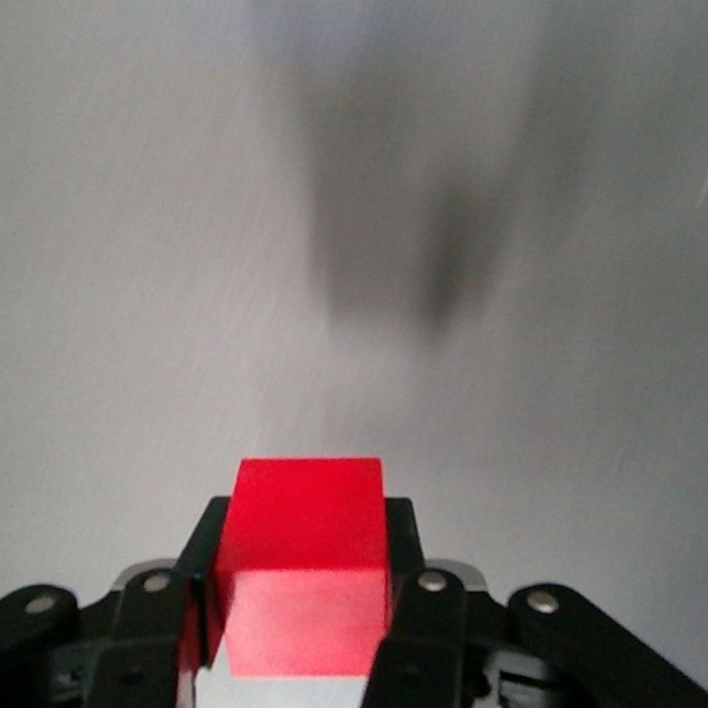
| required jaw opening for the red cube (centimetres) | 3.4 |
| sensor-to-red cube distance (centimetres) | 12.8 |
